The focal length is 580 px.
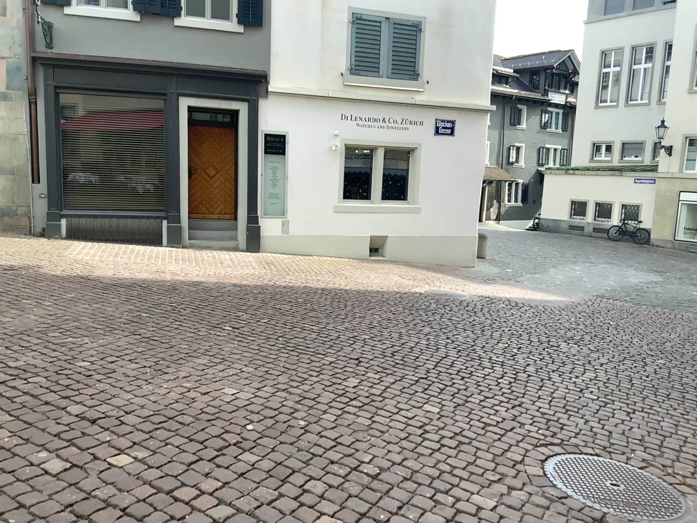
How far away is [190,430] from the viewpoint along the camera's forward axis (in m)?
3.10

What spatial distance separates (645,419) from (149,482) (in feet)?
11.4

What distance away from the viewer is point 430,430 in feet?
11.6

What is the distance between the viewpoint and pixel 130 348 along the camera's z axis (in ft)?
14.4

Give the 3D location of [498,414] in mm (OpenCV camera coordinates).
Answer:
(1066, 1044, 3980)

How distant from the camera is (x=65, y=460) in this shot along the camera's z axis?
2.63 m

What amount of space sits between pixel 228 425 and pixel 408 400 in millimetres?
1357

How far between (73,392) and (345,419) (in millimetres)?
1616

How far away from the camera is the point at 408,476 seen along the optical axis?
2918mm

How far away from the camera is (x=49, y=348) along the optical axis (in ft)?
13.6

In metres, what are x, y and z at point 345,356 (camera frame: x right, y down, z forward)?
(0.03, 0.81, 4.93)

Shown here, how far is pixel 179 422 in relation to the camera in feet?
10.4

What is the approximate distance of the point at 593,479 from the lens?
10.5ft

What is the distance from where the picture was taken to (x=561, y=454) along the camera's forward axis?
3.45 m

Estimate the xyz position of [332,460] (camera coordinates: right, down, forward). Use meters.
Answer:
(-0.05, 1.02, 2.98)
